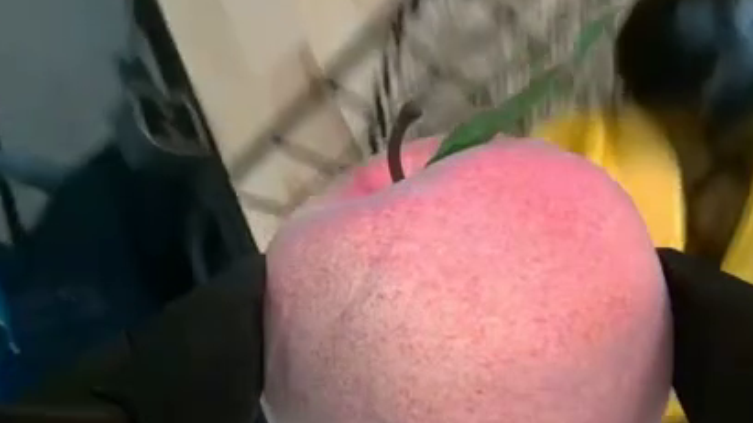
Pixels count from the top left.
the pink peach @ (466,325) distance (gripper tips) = 30 mm.
